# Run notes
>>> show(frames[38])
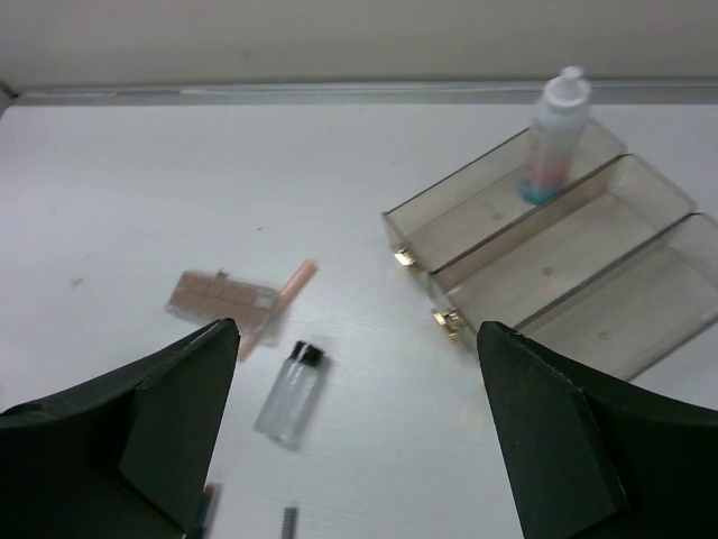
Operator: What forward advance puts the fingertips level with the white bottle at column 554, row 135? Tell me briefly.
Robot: The white bottle at column 554, row 135 is 9.7 inches ahead.
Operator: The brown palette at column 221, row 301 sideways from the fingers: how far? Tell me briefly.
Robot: Estimate: 5.7 inches left.
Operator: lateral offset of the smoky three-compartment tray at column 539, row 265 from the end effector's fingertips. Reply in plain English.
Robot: 7.2 inches right to line up with the smoky three-compartment tray at column 539, row 265.
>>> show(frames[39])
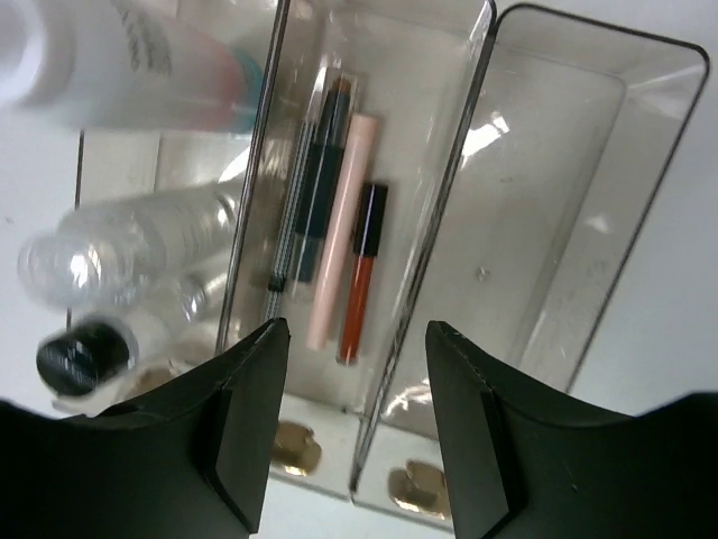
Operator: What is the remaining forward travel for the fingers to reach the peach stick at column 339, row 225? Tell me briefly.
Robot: 3.4 inches from the fingertips.
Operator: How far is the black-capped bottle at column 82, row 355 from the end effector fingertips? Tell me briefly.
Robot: 4.7 inches from the fingertips.
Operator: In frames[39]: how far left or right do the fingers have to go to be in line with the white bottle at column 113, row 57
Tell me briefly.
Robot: Estimate: 2.6 inches left.
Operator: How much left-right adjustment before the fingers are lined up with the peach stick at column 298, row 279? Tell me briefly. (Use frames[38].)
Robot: Approximately 2.5 inches left.
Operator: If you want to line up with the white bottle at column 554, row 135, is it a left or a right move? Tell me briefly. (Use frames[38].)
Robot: The white bottle at column 554, row 135? right.
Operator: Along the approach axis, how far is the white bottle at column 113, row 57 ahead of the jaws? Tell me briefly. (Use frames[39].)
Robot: It's 1.5 inches.
